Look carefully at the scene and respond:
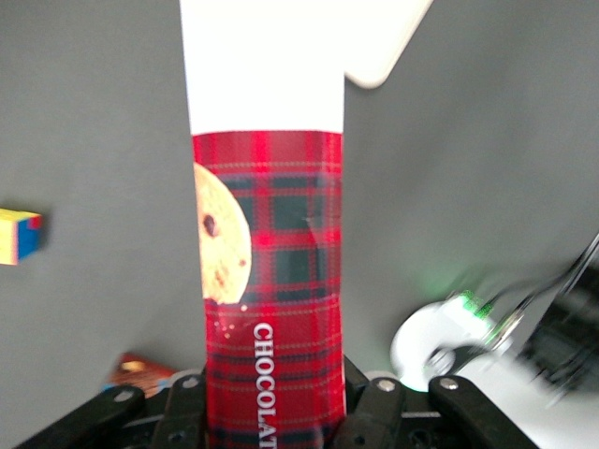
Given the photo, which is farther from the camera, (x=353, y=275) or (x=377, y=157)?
(x=353, y=275)

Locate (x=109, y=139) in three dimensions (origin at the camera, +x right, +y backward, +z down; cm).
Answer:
(-27.7, -51.9, -12.9)

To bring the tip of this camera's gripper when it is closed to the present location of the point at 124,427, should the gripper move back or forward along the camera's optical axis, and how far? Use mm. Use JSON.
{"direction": "back", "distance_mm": 61}

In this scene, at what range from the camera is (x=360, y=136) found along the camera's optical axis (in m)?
0.579

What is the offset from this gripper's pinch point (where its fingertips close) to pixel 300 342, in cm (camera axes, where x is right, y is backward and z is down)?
(1.2, 8.0, -2.6)

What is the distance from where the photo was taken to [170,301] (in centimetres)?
58.2

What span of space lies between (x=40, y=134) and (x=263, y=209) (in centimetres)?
57.2

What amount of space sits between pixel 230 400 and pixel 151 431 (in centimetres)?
3.6

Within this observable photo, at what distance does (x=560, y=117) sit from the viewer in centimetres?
62.2

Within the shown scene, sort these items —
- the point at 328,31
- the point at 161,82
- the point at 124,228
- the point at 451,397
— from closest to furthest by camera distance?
the point at 328,31
the point at 451,397
the point at 161,82
the point at 124,228

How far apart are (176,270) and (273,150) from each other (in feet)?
1.764

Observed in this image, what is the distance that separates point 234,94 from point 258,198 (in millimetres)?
23

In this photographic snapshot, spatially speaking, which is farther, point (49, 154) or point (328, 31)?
point (49, 154)

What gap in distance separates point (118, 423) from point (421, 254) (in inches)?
23.80

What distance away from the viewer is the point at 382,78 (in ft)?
1.842

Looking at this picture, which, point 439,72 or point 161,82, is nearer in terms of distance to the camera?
point 161,82

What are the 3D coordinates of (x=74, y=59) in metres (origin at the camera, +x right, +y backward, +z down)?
(-0.311, -0.493, -0.232)

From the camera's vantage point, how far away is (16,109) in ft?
1.626

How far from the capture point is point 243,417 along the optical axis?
0.084 meters

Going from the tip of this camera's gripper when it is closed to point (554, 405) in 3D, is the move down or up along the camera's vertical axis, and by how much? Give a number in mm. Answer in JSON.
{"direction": "down", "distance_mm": 133}

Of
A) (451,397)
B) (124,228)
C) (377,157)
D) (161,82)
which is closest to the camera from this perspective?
(451,397)

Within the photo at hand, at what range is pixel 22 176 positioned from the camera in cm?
51.4

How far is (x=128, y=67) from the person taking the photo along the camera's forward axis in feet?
1.650

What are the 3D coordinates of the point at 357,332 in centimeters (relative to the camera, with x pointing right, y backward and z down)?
(10.1, -65.8, 18.7)

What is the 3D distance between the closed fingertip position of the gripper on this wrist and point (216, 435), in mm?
76

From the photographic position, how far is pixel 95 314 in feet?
1.870

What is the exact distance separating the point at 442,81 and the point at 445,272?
328 millimetres
